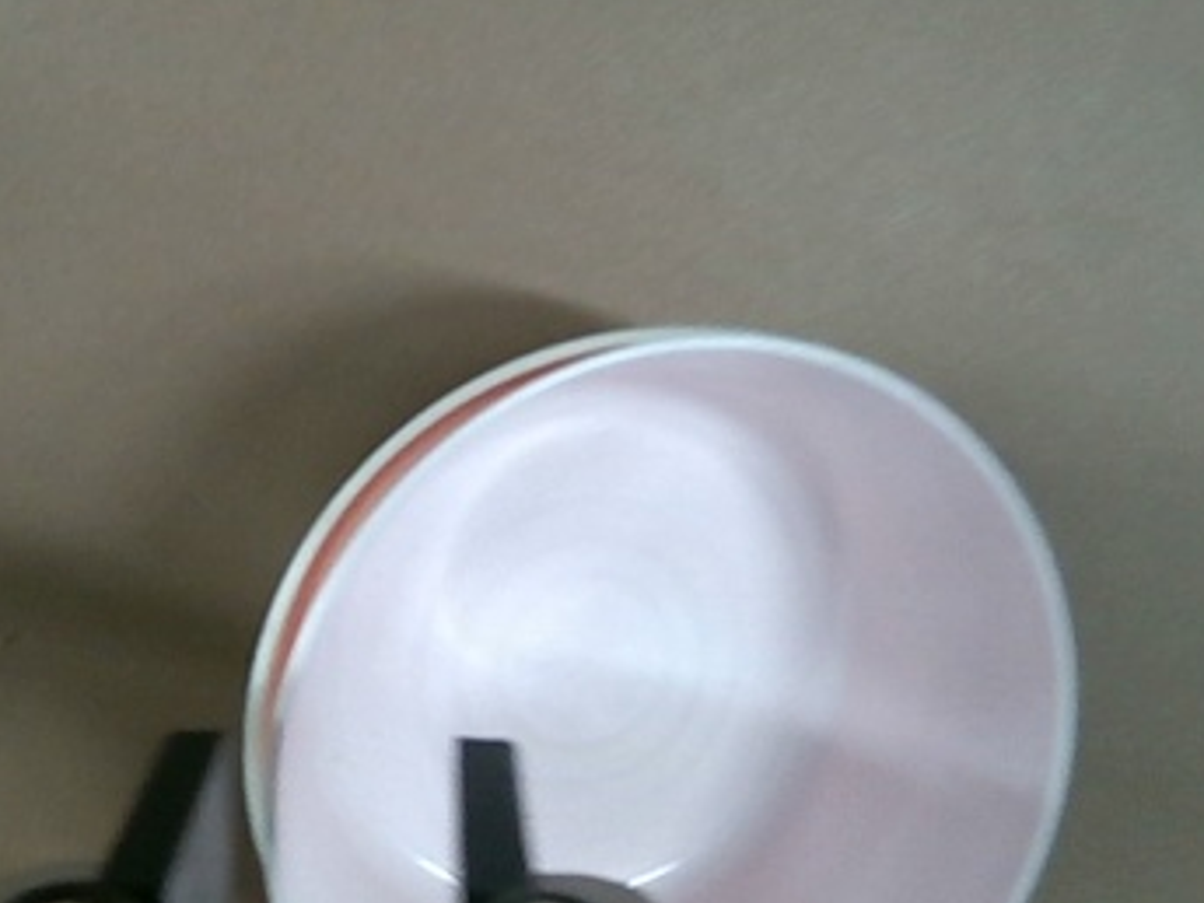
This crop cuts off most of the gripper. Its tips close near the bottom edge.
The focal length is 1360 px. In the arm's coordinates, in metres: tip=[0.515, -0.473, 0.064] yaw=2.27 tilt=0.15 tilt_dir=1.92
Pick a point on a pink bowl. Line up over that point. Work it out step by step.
Pink bowl: at (694, 624)
Going straight down, the gripper lands at: (320, 748)
Offset right in the picture ≈ 0.059 m
Offset up in the picture ≈ 0.013 m
Picture right, in the arm's axes = (cos(yaw), sin(yaw)) = (cos(2.27), sin(2.27)) = (-0.644, 0.765)
Picture up, in the arm's axes = (-sin(yaw), cos(yaw)) = (-0.765, -0.644)
Move = offset right · picture right + offset up · picture up = 0.059 · (-0.644, 0.765) + 0.013 · (-0.765, -0.644) = (-0.048, 0.037) m
New position = tip + move = (0.515, -0.473) + (-0.048, 0.037) = (0.467, -0.436) m
Distance to move = √((-0.048)² + 0.037²) = 0.061 m
Lined up to begin with (within 0.02 m)? 0.061 ≥ 0.02, so no
